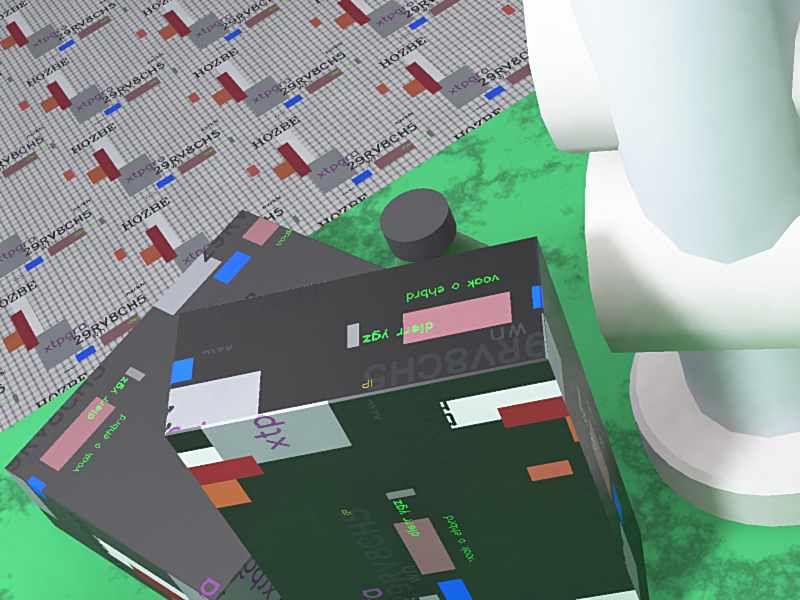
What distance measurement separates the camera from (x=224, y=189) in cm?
231.8

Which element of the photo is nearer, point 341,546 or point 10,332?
point 341,546

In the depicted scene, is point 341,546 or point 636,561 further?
point 636,561

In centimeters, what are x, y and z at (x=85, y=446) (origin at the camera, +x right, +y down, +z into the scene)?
(-16.4, 7.7, 79.8)

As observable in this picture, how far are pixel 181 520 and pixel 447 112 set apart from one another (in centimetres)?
158.8

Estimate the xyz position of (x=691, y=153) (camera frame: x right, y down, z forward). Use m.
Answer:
(0.107, -0.054, 0.558)

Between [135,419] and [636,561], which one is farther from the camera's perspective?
[135,419]

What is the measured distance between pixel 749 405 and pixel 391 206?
190 millimetres

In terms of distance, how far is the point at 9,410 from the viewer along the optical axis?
215.3 cm

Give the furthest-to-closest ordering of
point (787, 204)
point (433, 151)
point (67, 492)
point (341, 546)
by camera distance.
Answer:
point (433, 151), point (67, 492), point (341, 546), point (787, 204)

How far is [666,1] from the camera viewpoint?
1.625 feet

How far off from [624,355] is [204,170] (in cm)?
162.7

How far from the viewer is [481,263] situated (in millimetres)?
577

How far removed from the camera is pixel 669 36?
50.8cm

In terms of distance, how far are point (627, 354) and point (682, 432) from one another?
0.091 metres

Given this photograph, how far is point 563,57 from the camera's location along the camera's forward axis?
1.849ft

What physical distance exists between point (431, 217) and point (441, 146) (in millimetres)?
1613

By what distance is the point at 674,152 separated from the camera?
56.2 centimetres

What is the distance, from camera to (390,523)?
0.617 metres

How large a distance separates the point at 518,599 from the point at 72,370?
1589 mm

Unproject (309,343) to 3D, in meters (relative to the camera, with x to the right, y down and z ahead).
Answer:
(-0.034, 0.016, 0.578)

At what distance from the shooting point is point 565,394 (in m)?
0.565

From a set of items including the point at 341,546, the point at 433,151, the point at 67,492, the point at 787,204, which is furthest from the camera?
the point at 433,151
